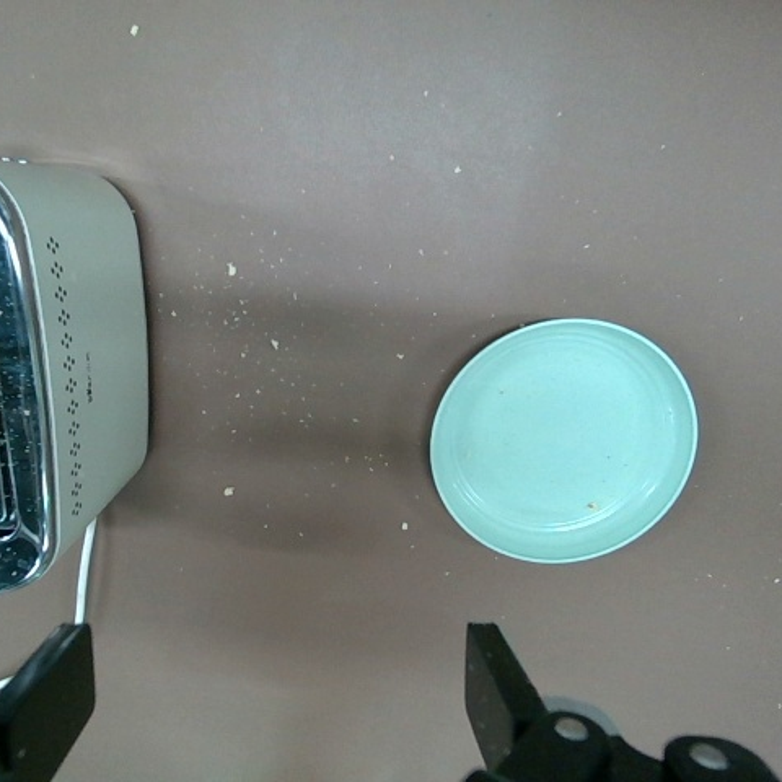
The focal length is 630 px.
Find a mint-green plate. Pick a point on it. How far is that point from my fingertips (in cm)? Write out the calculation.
Where the fingertips would meet: at (281, 636), depth ≈ 16.4 cm
Mint-green plate: at (564, 430), depth ≈ 49.3 cm
Forward = object depth − fingertip depth = 49.3 − 16.4 = 32.9 cm
Right of the fingertips ≈ 20.1 cm
Down from the fingertips ≈ -3.6 cm
Straight-line distance = √(forward² + right² + down²) = √(32.9² + 20.1² + (-3.6)²) = 38.7 cm
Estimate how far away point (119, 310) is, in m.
0.431
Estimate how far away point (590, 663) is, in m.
0.559
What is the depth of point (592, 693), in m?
0.568
